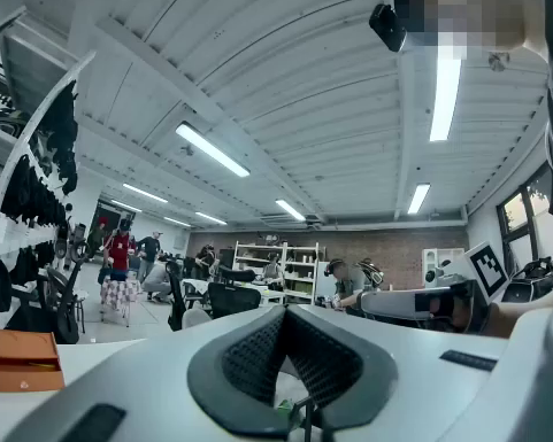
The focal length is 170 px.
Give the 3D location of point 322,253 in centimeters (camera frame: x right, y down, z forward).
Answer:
(125.2, 87.9, 459.9)

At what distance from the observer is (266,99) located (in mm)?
1658

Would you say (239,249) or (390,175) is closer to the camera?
(390,175)

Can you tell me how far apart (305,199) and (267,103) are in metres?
2.278

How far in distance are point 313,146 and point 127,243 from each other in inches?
122.46

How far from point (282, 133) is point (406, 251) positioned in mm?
4009

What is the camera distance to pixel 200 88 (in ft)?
5.065

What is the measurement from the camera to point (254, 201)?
14.627ft

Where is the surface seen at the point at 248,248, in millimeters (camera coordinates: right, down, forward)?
(-805, 804, 4992)

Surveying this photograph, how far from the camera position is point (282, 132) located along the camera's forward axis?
2.115 m

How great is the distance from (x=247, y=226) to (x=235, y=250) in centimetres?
79.7

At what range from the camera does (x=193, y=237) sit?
5183 millimetres

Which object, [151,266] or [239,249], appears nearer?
[151,266]

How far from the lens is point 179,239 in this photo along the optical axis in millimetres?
4841

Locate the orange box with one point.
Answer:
(18, 359)

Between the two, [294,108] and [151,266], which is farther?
[151,266]

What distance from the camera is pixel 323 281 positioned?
4085mm

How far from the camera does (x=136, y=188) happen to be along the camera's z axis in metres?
3.517
